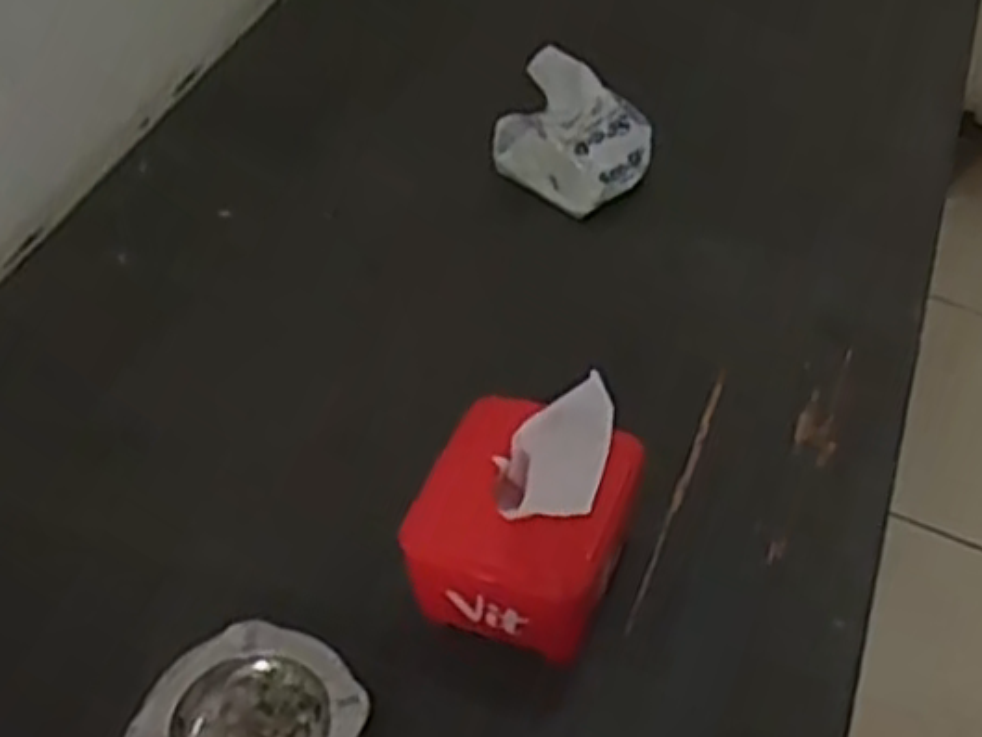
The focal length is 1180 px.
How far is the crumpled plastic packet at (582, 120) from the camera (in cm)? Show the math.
Edges: (502, 116), (629, 191)
Actual size: about 12.6 cm
Apparent size = sqrt((629 - 502)^2 + (191 - 116)^2) = 147 px
Distance from the camera = focal length * actual size / apparent size = 1180 * 12.6 / 147 = 101.1 cm
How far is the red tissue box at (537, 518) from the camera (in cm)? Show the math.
Edges: (590, 371), (500, 641)
Actual size: about 17.3 cm
Apparent size = sqrt((590 - 500)^2 + (641 - 371)^2) = 285 px
Distance from the camera = focal length * actual size / apparent size = 1180 * 17.3 / 285 = 71.6 cm
